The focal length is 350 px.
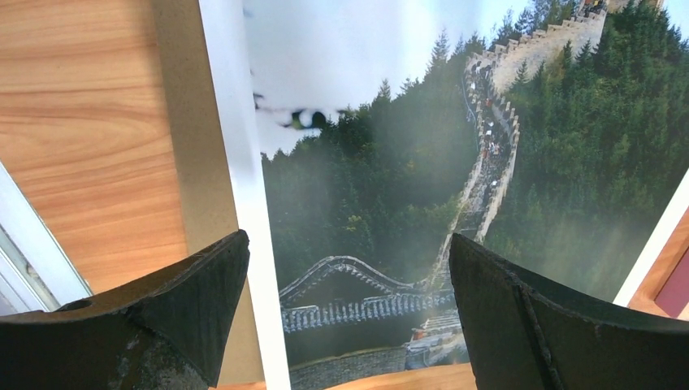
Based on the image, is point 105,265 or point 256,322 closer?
point 105,265

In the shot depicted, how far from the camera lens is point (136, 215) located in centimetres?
18.3

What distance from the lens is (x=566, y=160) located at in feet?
0.674

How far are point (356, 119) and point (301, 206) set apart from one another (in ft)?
0.184

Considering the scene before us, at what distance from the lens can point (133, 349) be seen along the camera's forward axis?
69 mm

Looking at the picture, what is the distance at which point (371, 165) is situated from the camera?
187 mm

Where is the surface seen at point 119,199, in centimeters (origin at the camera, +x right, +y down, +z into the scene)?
(-11.8, 0.1, 17.7)

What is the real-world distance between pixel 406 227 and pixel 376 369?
13.6cm

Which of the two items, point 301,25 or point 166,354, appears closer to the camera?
point 166,354

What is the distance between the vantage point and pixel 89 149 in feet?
0.533

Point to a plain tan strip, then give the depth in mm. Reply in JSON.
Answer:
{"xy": [184, 162], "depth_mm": 171}

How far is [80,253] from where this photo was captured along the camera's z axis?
0.190 m

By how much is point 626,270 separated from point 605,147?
122 millimetres

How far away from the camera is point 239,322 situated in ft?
0.756

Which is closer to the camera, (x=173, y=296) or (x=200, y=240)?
(x=173, y=296)

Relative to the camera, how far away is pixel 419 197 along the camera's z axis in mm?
202

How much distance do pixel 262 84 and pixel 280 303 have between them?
0.449 feet

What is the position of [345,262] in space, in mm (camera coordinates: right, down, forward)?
(-3, 39, 218)
